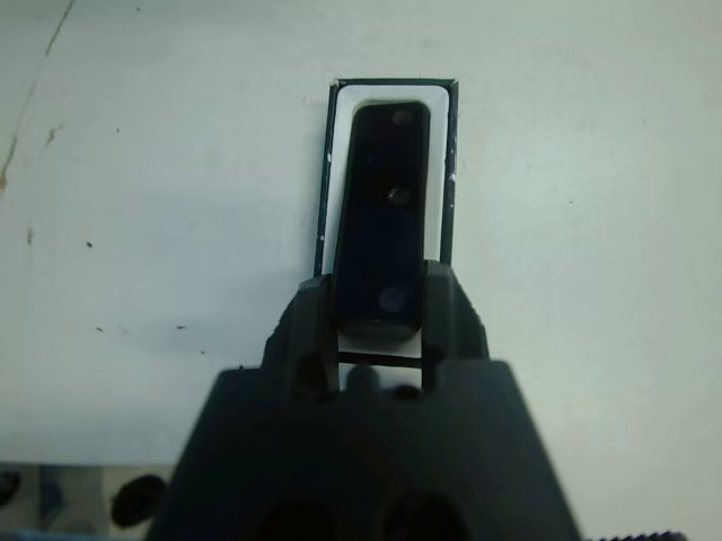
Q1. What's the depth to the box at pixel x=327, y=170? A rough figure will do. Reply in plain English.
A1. About 12 cm from the camera.

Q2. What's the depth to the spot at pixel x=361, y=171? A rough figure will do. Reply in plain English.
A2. About 12 cm from the camera.

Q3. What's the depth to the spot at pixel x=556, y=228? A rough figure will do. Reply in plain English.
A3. About 14 cm from the camera.

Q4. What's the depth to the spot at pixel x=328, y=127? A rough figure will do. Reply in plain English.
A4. About 13 cm from the camera.

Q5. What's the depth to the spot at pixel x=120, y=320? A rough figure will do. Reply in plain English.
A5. About 14 cm from the camera.

